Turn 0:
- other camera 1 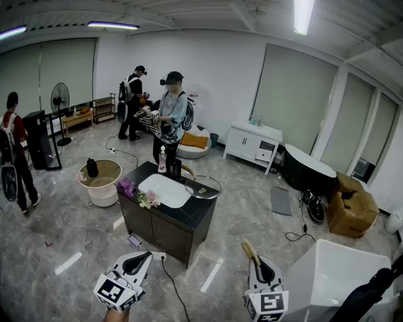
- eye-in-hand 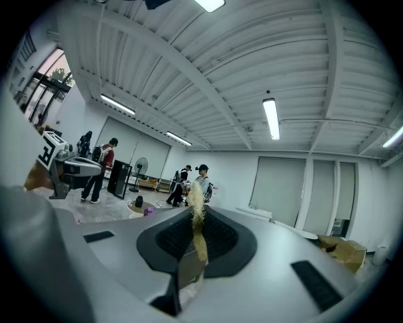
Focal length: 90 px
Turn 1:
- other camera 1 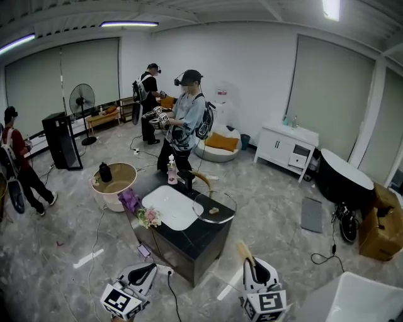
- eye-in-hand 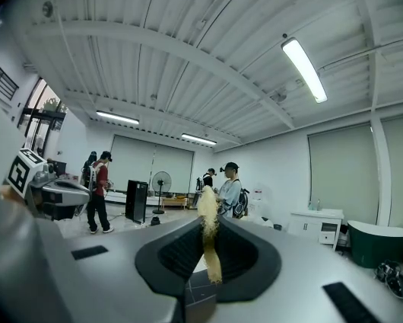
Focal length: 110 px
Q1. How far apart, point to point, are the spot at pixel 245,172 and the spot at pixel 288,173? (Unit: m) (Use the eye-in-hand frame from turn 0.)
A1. 1.45

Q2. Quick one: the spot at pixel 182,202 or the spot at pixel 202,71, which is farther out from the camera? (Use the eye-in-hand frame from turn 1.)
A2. spot at pixel 182,202

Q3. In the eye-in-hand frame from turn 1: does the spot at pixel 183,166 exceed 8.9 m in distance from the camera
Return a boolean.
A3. false

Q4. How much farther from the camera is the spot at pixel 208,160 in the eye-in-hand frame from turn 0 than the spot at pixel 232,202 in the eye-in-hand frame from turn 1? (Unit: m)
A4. 2.96

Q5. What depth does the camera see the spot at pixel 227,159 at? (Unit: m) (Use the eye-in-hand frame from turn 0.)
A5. 3.87

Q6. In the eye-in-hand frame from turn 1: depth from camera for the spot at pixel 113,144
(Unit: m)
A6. 4.08

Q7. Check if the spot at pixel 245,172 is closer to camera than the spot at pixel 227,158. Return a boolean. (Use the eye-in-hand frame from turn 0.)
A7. true

